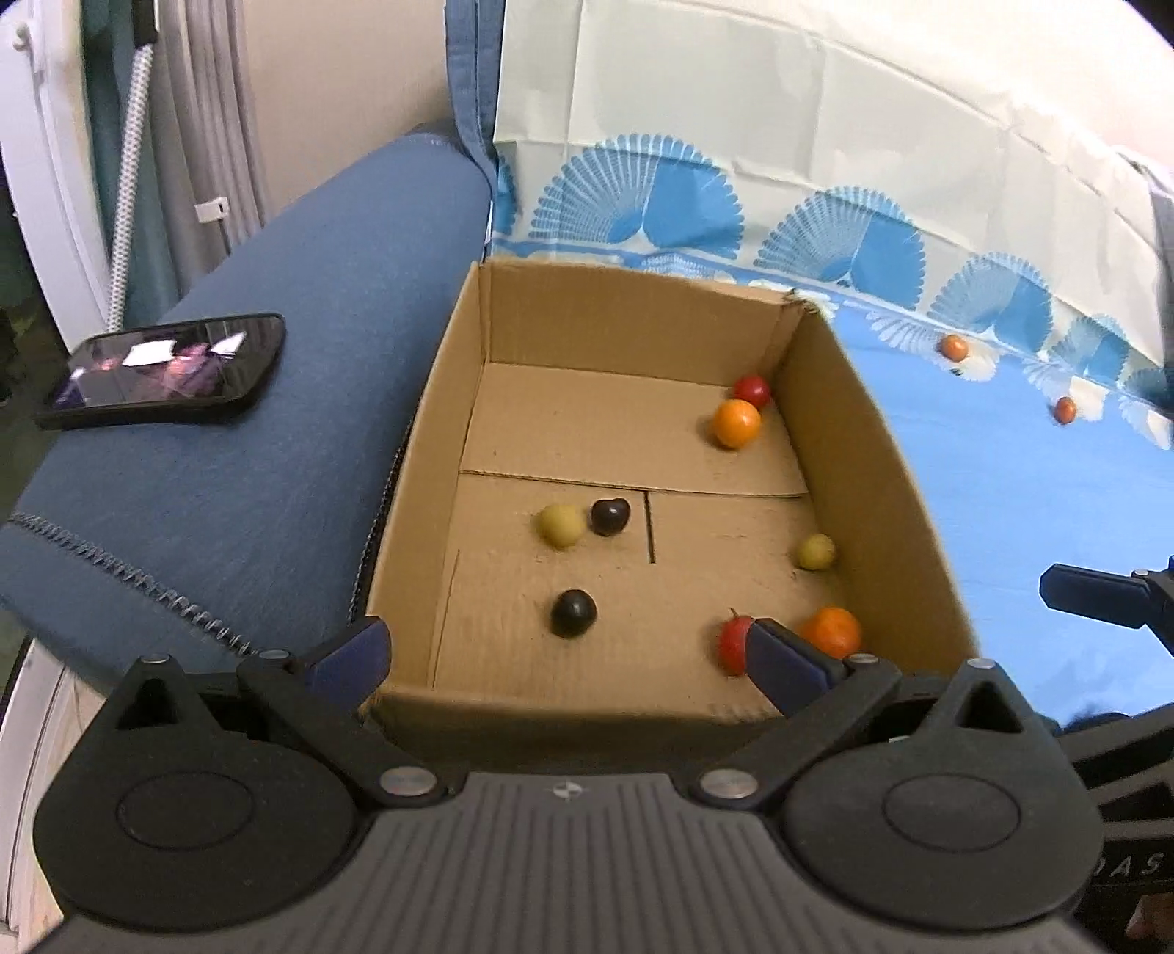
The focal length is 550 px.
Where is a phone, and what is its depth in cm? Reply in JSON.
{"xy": [205, 369], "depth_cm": 22.8}
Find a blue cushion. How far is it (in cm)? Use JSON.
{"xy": [250, 514], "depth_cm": 22.0}
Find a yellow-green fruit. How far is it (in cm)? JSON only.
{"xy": [560, 521], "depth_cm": 35.1}
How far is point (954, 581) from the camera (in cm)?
23.3
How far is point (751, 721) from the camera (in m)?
0.189
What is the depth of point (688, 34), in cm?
47.9
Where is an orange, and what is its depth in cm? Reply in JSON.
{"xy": [735, 425], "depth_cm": 41.4}
